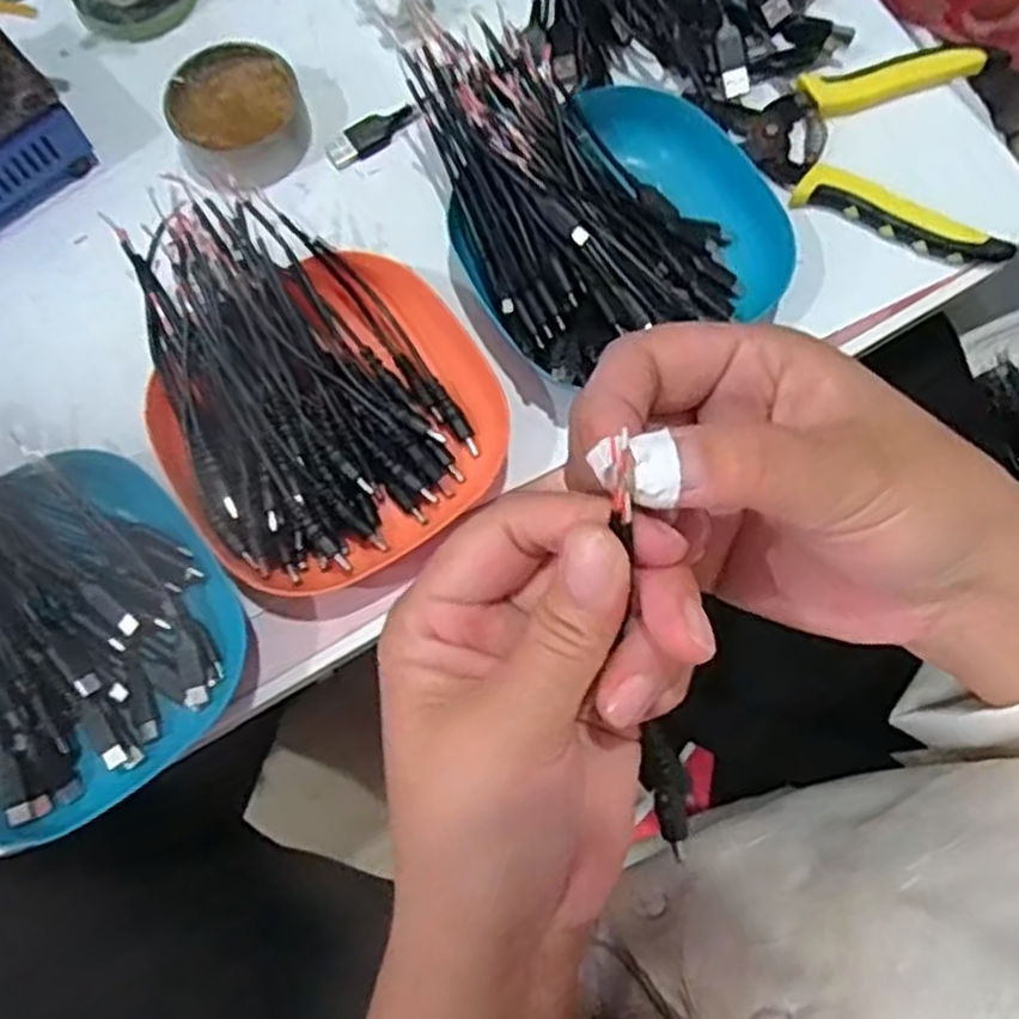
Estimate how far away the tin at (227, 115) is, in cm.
44.0
